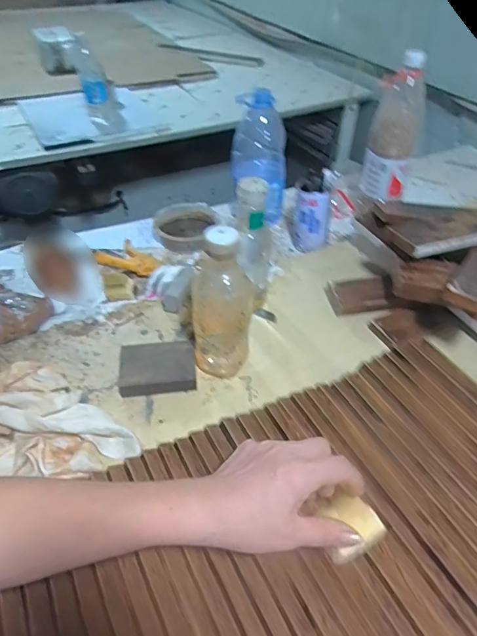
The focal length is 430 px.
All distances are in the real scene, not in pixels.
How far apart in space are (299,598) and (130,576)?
0.143 m

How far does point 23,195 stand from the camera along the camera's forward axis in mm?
1179

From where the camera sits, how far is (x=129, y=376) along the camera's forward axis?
56.1 cm

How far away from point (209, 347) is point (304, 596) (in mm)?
289

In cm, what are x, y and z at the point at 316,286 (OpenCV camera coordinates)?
(13.0, -5.3, 71.5)

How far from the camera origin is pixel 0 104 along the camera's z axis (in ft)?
4.195

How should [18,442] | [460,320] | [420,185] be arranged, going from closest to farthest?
[18,442], [460,320], [420,185]

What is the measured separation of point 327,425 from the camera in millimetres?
479

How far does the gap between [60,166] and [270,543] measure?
1.127 meters

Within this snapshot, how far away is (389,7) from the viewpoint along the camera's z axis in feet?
4.097

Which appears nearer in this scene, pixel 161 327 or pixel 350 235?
pixel 161 327

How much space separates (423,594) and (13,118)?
139.6 centimetres

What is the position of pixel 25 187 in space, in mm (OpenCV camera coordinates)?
(-573, -349, 1158)

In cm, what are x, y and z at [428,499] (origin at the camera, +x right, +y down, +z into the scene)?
(18.4, 17.6, 41.8)

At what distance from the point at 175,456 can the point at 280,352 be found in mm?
245

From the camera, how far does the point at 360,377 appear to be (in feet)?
1.728

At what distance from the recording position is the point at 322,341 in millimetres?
645

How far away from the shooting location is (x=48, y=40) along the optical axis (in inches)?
55.50

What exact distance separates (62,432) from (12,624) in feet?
0.603

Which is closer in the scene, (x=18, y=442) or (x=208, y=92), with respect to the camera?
(x=18, y=442)

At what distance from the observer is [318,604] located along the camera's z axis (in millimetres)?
351

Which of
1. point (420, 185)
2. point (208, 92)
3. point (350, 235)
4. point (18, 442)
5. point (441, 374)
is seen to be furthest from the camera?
point (208, 92)
